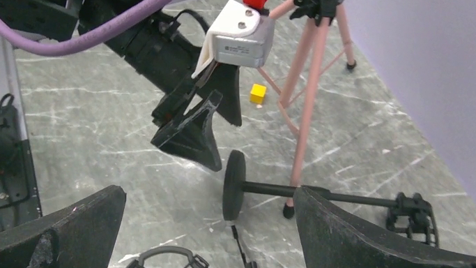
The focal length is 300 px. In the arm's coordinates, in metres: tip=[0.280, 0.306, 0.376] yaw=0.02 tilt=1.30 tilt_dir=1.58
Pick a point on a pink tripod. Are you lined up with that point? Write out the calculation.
Pink tripod: at (316, 31)
Spot straight below the gripper: (212, 262)
Error right in the picture ≈ 0.125 m
Error up in the picture ≈ 0.239 m
Picture right, in the arm's axes = (cos(yaw), sin(yaw)) = (cos(0.02), sin(0.02)) = (1.000, 0.020)
Picture up, in the arm's axes = (-sin(yaw), cos(yaw)) = (-0.020, 1.000)
Move = error right × picture right + error up × picture up = 0.125 × (1.000, 0.020) + 0.239 × (-0.020, 1.000) = (0.120, 0.241) m
Target = tip + move = (0.280, 0.306) + (0.120, 0.241) = (0.400, 0.547) m
Distance to move = √(0.120² + 0.241²) = 0.269 m
Lined up (within 0.02 m)? 0.269 ≥ 0.02, so no
